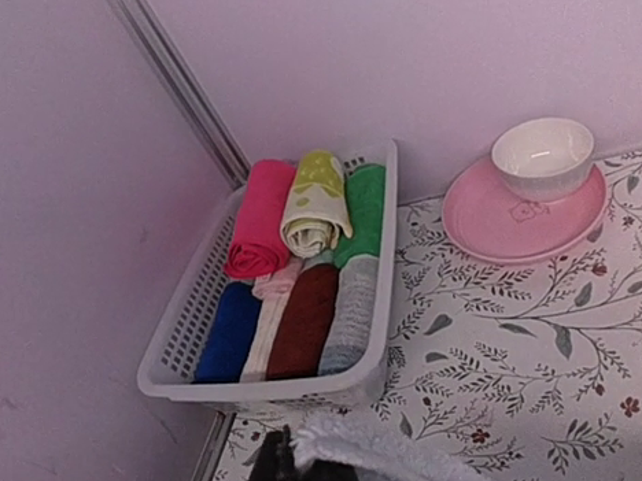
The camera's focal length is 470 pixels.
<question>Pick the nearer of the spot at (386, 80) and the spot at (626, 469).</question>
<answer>spot at (626, 469)</answer>
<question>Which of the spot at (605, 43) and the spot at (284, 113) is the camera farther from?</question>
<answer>spot at (284, 113)</answer>
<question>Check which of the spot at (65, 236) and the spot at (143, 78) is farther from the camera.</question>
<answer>spot at (143, 78)</answer>
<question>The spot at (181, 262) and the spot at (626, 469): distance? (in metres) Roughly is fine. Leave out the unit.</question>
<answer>0.52</answer>
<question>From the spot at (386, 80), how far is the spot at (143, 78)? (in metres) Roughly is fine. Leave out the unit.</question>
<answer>0.30</answer>
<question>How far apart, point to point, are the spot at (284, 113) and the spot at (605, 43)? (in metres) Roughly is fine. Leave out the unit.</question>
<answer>0.41</answer>
